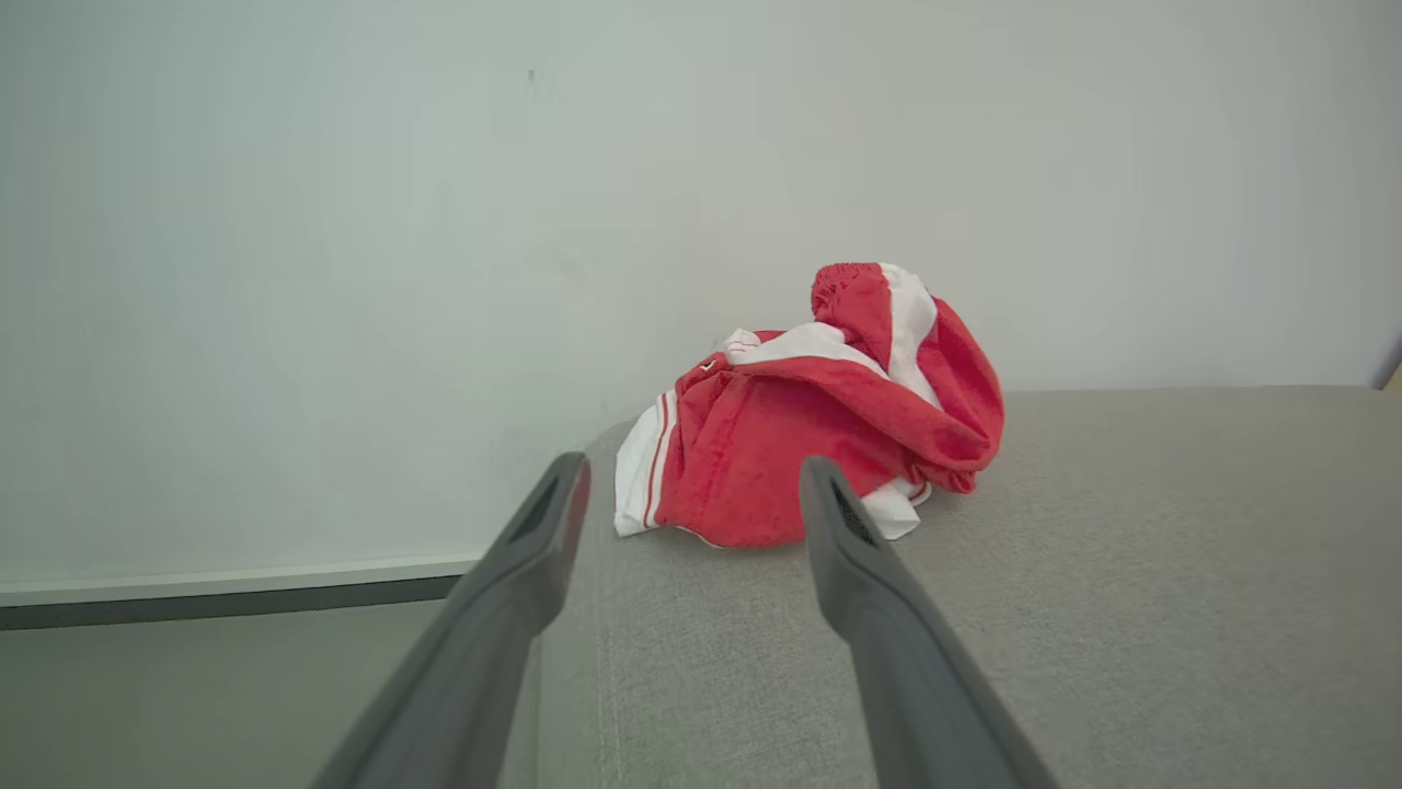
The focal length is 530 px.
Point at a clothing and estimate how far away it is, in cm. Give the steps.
Position in the image: (832, 438)
Endpoints: (687, 531), (967, 328)
Size in pixels = sqrt((967 - 687)**2 + (531 - 328)**2) = 346 px
Actual size ~ 20.2 cm
Depth = focal length * actual size / size in pixels = 530 * 20.2 / 346 = 30.9 cm
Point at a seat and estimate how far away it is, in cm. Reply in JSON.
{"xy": [1149, 548], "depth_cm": 29.5}
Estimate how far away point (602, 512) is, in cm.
37.1
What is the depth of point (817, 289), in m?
0.33
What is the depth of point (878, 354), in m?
0.29
